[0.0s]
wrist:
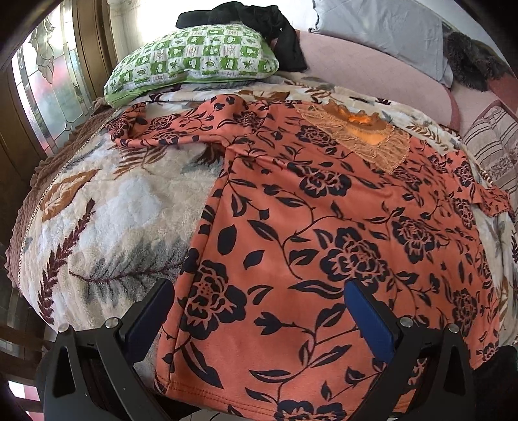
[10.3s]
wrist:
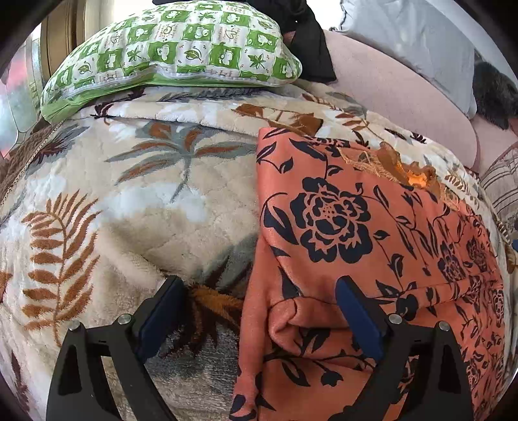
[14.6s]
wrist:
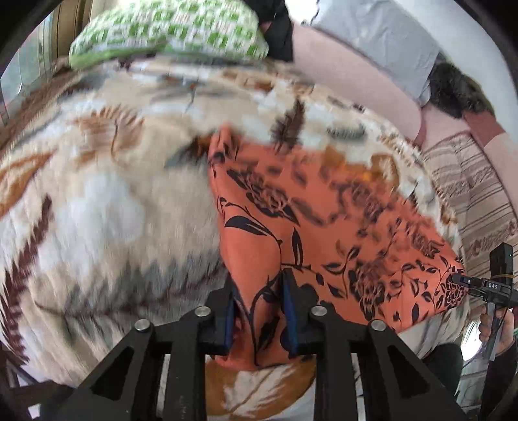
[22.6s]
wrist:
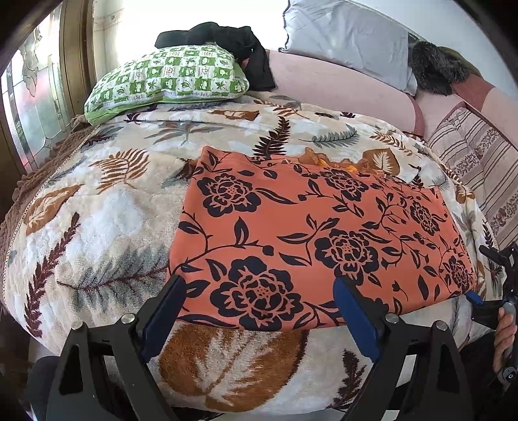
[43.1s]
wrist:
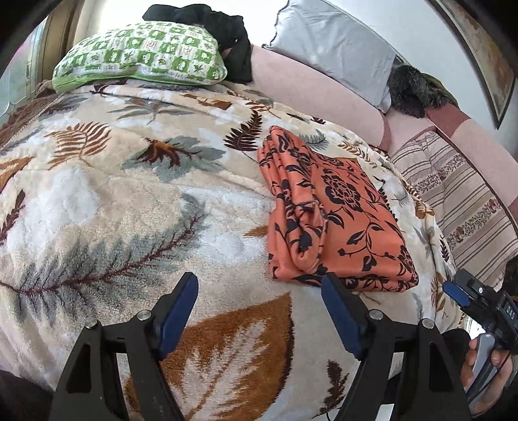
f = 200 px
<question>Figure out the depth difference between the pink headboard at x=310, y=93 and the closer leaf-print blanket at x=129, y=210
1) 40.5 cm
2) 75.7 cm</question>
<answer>1) 40.5 cm</answer>
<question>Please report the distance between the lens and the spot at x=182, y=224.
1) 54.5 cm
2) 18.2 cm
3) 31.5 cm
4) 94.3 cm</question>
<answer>2) 18.2 cm</answer>
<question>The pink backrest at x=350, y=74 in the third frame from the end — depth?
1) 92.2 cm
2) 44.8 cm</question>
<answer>2) 44.8 cm</answer>
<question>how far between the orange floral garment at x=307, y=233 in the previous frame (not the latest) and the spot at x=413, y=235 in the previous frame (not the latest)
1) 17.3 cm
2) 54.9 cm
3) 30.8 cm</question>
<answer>1) 17.3 cm</answer>
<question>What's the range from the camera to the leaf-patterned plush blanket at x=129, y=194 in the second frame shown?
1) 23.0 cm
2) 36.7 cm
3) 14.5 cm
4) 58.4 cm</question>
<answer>3) 14.5 cm</answer>
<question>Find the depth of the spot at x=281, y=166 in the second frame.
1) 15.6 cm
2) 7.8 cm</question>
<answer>1) 15.6 cm</answer>
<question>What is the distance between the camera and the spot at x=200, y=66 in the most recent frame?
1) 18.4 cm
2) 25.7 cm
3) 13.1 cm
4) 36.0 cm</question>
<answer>4) 36.0 cm</answer>
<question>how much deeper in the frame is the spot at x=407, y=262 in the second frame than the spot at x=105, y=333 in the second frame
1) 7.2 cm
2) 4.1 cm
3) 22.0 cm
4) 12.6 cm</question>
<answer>1) 7.2 cm</answer>
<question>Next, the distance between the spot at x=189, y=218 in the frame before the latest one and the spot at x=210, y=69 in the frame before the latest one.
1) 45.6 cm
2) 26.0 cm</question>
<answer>1) 45.6 cm</answer>
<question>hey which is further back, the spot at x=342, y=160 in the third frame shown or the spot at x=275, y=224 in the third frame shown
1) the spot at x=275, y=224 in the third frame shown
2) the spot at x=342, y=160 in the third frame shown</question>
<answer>2) the spot at x=342, y=160 in the third frame shown</answer>
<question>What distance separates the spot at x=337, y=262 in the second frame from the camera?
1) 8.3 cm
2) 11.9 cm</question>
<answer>2) 11.9 cm</answer>
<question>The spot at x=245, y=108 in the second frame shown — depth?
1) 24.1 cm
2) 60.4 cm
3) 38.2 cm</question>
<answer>1) 24.1 cm</answer>
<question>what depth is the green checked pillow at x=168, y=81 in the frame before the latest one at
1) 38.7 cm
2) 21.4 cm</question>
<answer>1) 38.7 cm</answer>
